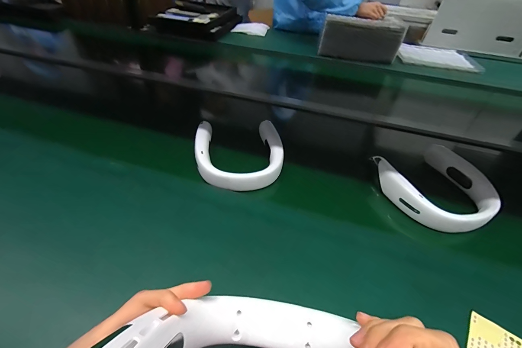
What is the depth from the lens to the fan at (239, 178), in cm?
57.9
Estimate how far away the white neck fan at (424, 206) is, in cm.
53.0
